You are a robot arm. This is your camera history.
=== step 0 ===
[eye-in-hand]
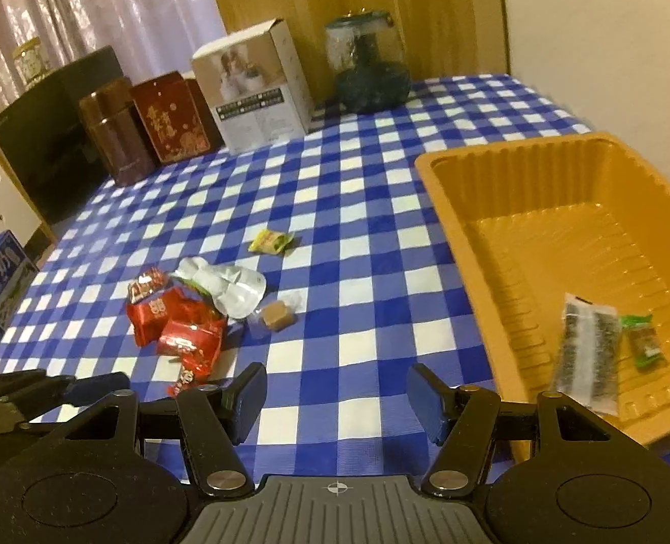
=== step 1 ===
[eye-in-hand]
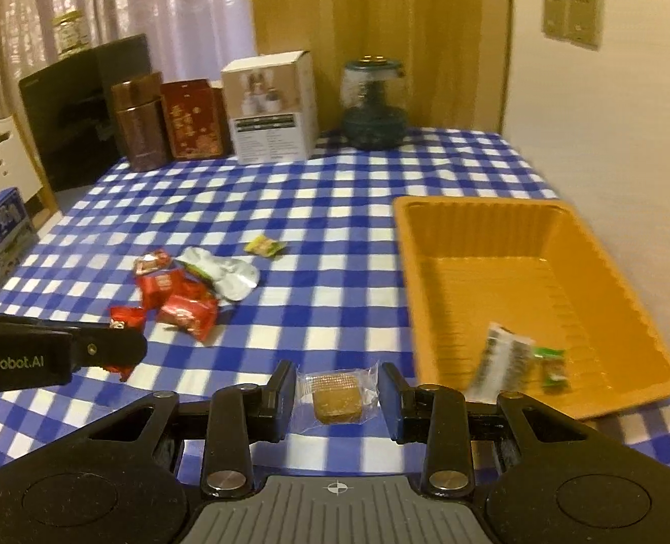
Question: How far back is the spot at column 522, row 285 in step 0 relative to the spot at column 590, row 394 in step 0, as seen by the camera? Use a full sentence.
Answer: Along the optical axis, the spot at column 522, row 285 in step 0 is offset behind the spot at column 590, row 394 in step 0 by 96mm.

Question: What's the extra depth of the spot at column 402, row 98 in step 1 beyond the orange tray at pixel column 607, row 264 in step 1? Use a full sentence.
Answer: The range offset of the spot at column 402, row 98 in step 1 beyond the orange tray at pixel column 607, row 264 in step 1 is 322mm.

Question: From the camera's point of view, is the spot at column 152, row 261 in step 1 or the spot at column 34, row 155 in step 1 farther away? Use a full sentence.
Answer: Ranking the spot at column 34, row 155 in step 1 and the spot at column 152, row 261 in step 1 by depth, the farther comes out as the spot at column 34, row 155 in step 1.

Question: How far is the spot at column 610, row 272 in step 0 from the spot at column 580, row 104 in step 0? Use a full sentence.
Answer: The distance separating the spot at column 610, row 272 in step 0 and the spot at column 580, row 104 in step 0 is roughly 321mm.

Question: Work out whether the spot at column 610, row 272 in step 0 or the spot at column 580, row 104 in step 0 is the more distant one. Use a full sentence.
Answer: Between the spot at column 610, row 272 in step 0 and the spot at column 580, row 104 in step 0, the greater distance from the camera belongs to the spot at column 580, row 104 in step 0.

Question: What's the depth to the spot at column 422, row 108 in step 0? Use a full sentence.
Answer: As far as I can tell, the spot at column 422, row 108 in step 0 is 550mm from the camera.

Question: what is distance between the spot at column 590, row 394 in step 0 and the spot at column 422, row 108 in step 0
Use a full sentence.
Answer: The segment joining the spot at column 590, row 394 in step 0 and the spot at column 422, row 108 in step 0 has a length of 500mm.

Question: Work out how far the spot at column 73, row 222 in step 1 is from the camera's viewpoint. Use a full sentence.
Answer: From where the picture was taken, the spot at column 73, row 222 in step 1 is about 552mm away.

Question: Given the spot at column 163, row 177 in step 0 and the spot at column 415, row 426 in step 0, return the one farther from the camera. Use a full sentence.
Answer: Of the spot at column 163, row 177 in step 0 and the spot at column 415, row 426 in step 0, the more distant from the viewpoint is the spot at column 163, row 177 in step 0.

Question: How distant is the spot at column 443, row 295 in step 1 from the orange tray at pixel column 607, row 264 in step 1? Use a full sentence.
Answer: From the orange tray at pixel column 607, row 264 in step 1 to the spot at column 443, row 295 in step 1 it is 173mm.

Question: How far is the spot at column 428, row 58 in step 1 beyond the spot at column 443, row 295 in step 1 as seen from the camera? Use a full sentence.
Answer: Behind the spot at column 443, row 295 in step 1, at a greater camera distance, sits the spot at column 428, row 58 in step 1, by 280mm.

